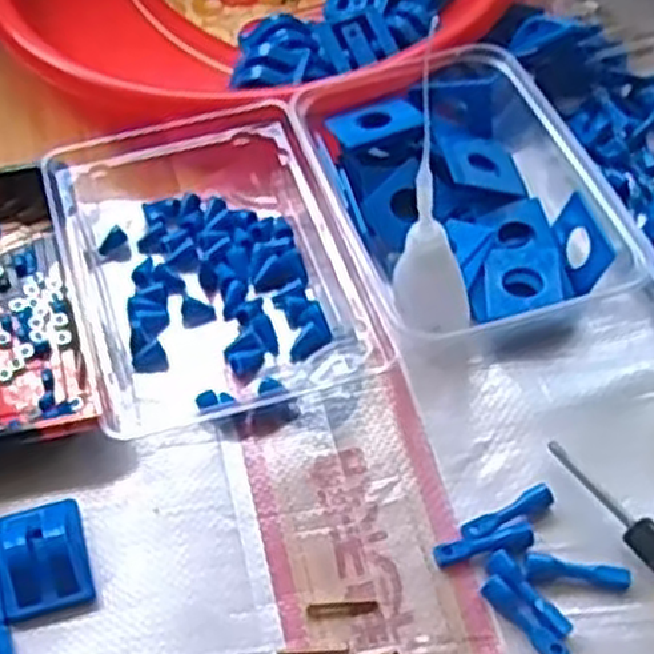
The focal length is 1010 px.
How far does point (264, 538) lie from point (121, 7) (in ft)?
1.19

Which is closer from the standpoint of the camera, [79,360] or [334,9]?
[79,360]

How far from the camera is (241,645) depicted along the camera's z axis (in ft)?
1.18

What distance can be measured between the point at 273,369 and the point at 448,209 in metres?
0.12

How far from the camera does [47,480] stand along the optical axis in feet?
1.32

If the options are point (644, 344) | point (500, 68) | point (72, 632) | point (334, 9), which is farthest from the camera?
point (334, 9)

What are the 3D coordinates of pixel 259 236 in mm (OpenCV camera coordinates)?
(-32, -42, 483)

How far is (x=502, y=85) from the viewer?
51.7 cm

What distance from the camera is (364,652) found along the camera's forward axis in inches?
14.05

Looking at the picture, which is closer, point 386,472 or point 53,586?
point 53,586

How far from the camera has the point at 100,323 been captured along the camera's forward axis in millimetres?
456

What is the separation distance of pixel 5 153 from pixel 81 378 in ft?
0.53

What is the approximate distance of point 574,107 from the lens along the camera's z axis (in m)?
0.54

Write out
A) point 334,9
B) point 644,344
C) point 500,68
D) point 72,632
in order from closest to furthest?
point 72,632 → point 644,344 → point 500,68 → point 334,9

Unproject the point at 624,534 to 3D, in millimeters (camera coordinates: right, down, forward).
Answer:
(111, 78, 382)

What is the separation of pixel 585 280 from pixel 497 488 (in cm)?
11.3

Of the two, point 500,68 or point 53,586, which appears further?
point 500,68

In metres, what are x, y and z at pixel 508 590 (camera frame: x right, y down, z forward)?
(0.066, 0.096, 0.366)

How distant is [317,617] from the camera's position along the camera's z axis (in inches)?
14.42

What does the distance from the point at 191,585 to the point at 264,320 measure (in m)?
0.13

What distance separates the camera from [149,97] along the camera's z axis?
511mm

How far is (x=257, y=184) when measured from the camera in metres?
0.52

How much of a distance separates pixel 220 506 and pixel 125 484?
0.04 m
